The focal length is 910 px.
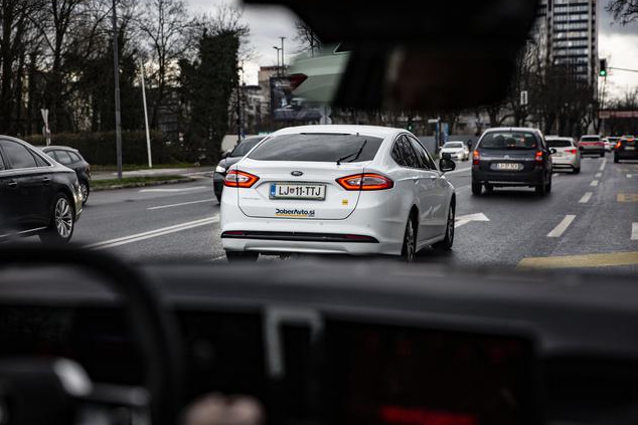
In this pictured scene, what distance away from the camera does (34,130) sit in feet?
205

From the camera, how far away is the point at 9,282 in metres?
2.40

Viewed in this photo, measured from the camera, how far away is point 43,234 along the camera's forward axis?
1205 cm

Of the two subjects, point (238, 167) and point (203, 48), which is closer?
point (238, 167)

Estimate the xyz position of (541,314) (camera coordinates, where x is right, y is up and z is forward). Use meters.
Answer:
(0.47, -0.21, 1.91)

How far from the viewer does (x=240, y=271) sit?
2380 mm

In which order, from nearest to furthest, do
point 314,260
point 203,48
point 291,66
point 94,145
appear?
1. point 291,66
2. point 314,260
3. point 203,48
4. point 94,145

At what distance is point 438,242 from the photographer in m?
12.1

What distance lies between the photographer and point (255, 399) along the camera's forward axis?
2.17 metres

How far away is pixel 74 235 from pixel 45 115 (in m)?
19.4

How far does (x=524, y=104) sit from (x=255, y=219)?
6065 millimetres

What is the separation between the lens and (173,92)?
6339 cm

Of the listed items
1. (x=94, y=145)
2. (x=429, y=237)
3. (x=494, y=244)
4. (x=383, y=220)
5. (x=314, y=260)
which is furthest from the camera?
(x=94, y=145)

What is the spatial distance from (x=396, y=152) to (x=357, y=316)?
7.55m

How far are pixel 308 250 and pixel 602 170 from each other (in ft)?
112

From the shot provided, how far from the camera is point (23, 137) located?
169ft

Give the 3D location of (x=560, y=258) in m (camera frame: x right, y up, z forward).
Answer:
(2.85, -0.55, 10.77)

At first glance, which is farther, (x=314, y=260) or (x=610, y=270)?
(x=610, y=270)

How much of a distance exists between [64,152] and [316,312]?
71.7 ft

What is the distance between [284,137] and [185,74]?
52987mm

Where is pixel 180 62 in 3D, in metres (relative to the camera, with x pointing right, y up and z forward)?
(-9.15, 9.91, 60.51)

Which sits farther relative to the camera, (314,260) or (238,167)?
(238,167)

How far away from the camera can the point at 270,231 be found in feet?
29.0
